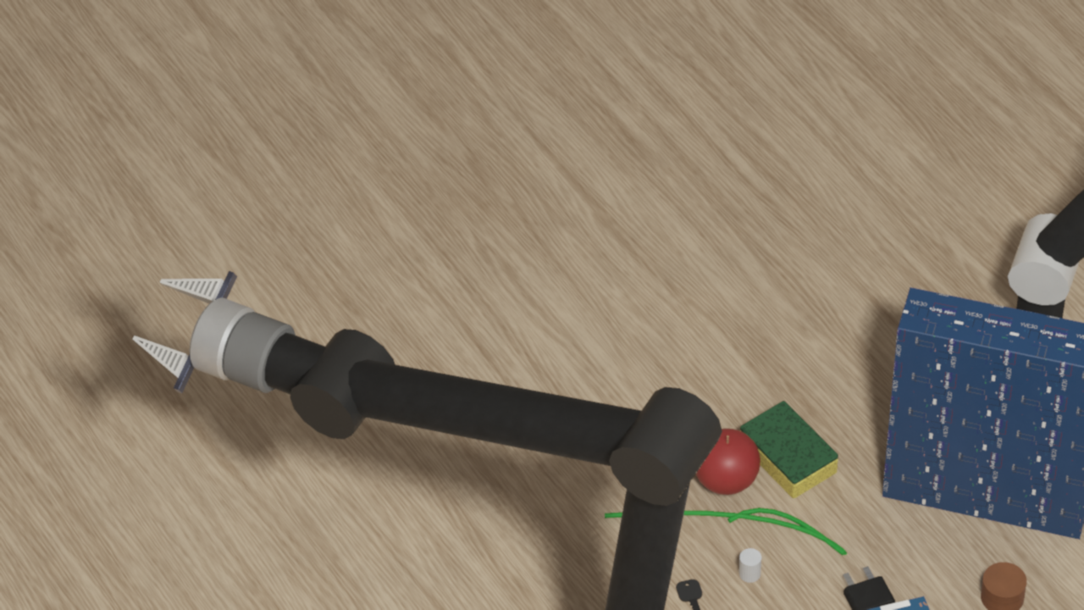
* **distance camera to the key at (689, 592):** 11.5ft
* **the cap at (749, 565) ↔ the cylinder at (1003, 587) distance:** 0.8ft
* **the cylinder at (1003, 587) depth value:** 11.3ft
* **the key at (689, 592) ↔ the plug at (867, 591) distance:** 0.6ft
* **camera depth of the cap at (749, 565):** 11.4ft
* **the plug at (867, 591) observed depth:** 11.4ft
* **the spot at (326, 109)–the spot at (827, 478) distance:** 2.5ft
